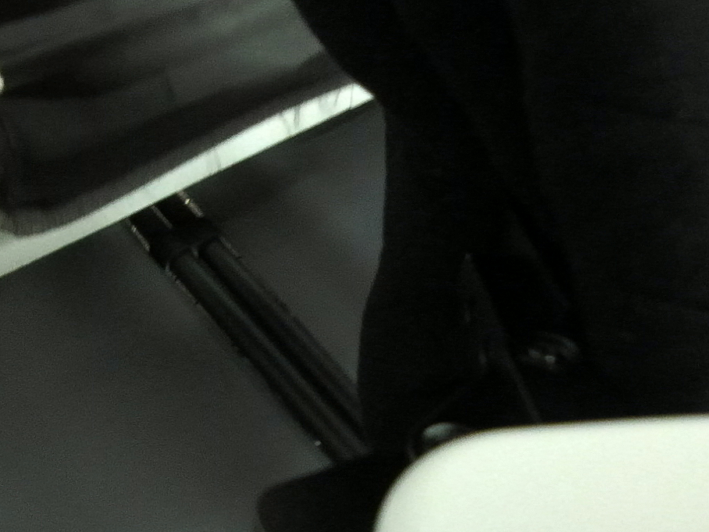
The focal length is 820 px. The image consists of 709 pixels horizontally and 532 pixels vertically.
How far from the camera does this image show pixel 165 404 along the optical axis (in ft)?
1.565

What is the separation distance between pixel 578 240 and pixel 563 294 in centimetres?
2.1

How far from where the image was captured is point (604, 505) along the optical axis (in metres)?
0.075

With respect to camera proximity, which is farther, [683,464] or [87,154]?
[87,154]

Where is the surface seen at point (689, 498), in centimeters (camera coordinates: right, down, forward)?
(2.9, 2.0, 7.6)

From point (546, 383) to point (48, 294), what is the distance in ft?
1.457

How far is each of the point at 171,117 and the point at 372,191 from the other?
22.3cm

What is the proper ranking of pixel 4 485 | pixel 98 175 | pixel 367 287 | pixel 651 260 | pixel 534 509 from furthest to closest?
pixel 367 287
pixel 4 485
pixel 98 175
pixel 651 260
pixel 534 509

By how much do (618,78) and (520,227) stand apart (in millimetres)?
44

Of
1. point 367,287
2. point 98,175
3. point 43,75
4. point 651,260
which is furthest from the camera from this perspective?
point 367,287

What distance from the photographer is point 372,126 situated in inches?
24.03

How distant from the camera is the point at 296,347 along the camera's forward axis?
496 millimetres

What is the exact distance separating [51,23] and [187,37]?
7.7cm

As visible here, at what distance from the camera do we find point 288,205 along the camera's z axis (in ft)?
1.843

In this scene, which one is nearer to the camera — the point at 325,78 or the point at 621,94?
the point at 621,94

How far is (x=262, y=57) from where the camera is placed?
0.450m

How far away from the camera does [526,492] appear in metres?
0.076

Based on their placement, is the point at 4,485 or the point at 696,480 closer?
the point at 696,480

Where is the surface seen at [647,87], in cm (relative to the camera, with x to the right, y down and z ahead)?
(3.1, -1.9, 9.1)

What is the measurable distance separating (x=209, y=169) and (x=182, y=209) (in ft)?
0.110

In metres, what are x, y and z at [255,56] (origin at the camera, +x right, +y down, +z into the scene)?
(-0.055, -0.116, 0.449)

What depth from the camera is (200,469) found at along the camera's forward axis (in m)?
0.457

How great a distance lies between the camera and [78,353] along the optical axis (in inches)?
19.08
